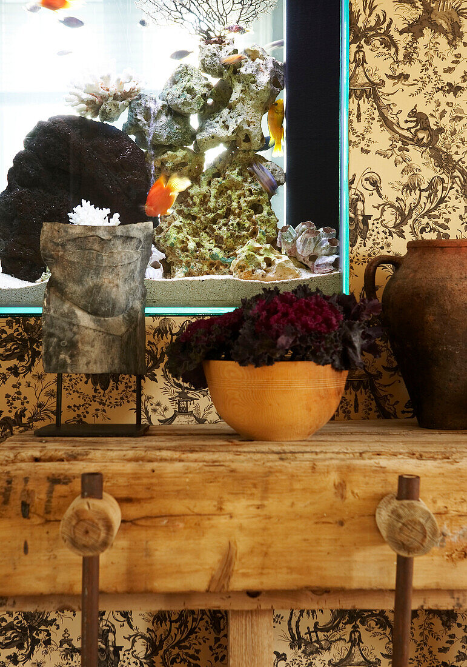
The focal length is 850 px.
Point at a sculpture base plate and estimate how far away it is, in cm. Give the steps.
Pixel: (91, 430)
Opposite edges: (34, 432), (147, 429)
Span in the image = sqrt((147 - 34)**2 + (432 - 429)**2) = 113 px
Physical span ~ 22.9 cm
Distance from the camera = focal length * physical span / span in the image = 850 * 22.9 / 113 = 172.3 cm
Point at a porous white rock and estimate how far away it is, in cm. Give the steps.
Pixel: (241, 100)
Opposite edges: (224, 144), (255, 45)
Span in the image = sqrt((255 - 224)**2 + (144 - 45)**2) = 104 px
Physical span ~ 23.8 cm
Distance from the camera = focal length * physical span / span in the image = 850 * 23.8 / 104 = 194.5 cm
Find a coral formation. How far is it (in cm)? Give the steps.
Pixel: (217, 219)
Opposite edges: (171, 276), (265, 160)
Span in the image = sqrt((265 - 171)**2 + (276 - 160)**2) = 149 px
Physical span ~ 34.5 cm
Distance from the camera = focal length * physical span / span in the image = 850 * 34.5 / 149 = 196.8 cm
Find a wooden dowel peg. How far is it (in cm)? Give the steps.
Pixel: (91, 524)
Opposite edges: (72, 550), (111, 495)
Span in the image = sqrt((111 - 72)**2 + (550 - 495)**2) = 67 px
Physical span ~ 11.0 cm
Distance from the camera = focal length * physical span / span in the image = 850 * 11.0 / 67 = 139.6 cm
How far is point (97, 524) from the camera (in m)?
1.395
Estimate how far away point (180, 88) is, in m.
1.928
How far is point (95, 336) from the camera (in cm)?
169.3
